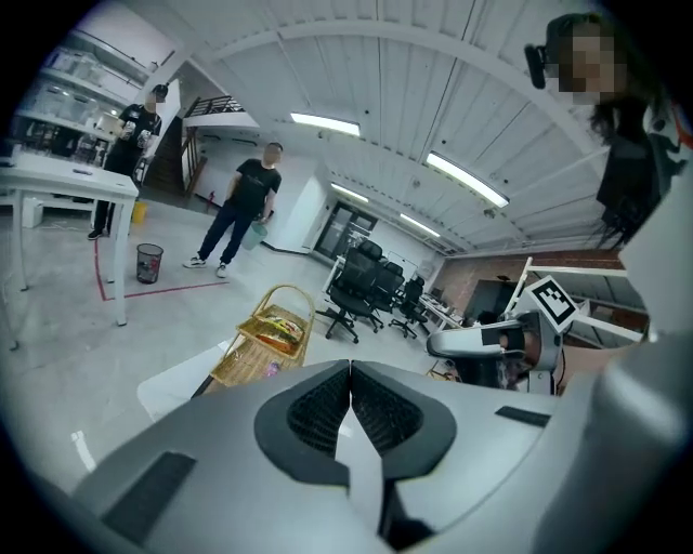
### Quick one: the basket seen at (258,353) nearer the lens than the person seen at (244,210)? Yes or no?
yes

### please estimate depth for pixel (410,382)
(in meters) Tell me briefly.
Pixel (410,382) lies at roughly 0.072 meters from the camera.

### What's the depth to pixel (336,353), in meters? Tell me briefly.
Pixel (336,353) appears at a camera distance of 1.502 meters.

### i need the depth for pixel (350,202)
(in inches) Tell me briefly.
The z-distance from the camera to pixel (350,202) is 193.7 inches.

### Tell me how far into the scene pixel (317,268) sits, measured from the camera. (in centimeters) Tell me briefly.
In this image, the depth of pixel (317,268) is roughly 450.4 centimeters.

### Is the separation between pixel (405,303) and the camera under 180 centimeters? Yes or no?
no

